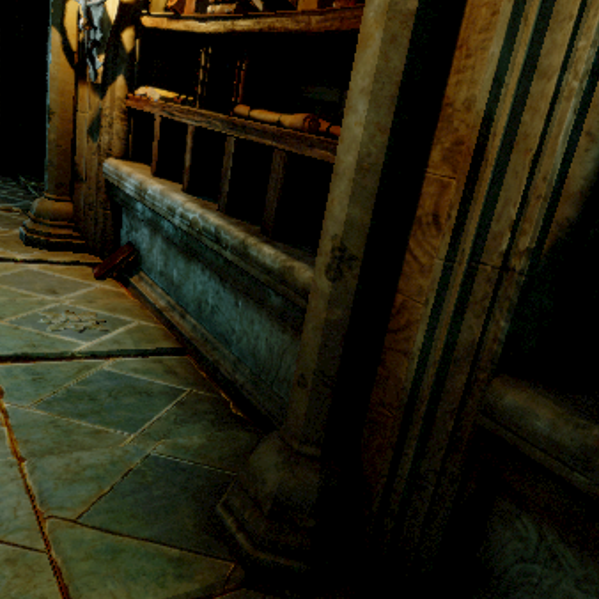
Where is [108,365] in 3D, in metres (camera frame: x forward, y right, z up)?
(3.18, -0.99, -0.37)

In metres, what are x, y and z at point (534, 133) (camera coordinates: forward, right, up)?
(1.43, 0.61, 0.42)

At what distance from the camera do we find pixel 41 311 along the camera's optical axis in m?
3.67

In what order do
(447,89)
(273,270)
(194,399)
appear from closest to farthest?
(447,89) < (273,270) < (194,399)

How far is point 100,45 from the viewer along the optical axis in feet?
15.2

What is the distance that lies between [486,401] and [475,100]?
819mm

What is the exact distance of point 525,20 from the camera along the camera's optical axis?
4.53 ft

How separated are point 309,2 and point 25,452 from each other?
9.05 feet

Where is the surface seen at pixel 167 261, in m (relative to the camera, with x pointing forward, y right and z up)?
(4.18, -0.88, 0.24)

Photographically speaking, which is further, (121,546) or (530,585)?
(121,546)

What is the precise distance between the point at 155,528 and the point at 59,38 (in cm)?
408

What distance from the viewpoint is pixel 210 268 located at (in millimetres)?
3334

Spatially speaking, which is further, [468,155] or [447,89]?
[447,89]

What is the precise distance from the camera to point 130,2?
15.1 feet

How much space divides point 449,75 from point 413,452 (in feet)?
3.56

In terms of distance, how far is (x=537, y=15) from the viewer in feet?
4.47

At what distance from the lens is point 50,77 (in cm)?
483

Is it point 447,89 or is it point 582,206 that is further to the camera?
point 447,89

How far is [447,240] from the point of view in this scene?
1.52 metres

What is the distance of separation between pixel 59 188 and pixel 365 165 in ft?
13.4

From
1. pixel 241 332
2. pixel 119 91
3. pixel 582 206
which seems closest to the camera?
pixel 582 206

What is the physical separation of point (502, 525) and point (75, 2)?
475 cm

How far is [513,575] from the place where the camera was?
5.39 feet
